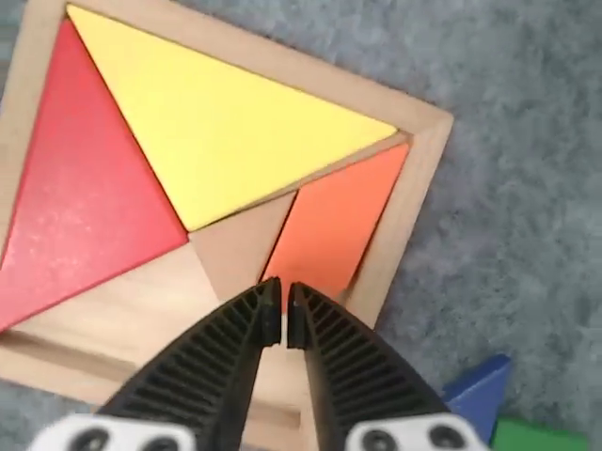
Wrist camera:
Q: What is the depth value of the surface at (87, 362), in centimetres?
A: 13.1 centimetres
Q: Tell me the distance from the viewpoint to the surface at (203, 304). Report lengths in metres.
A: 0.133 metres
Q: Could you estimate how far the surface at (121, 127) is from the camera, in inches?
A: 4.7 inches
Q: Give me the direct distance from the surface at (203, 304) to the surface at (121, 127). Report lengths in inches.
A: 2.3 inches
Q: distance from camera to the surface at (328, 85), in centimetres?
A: 11.9 centimetres
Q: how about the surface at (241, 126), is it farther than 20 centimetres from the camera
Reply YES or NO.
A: NO
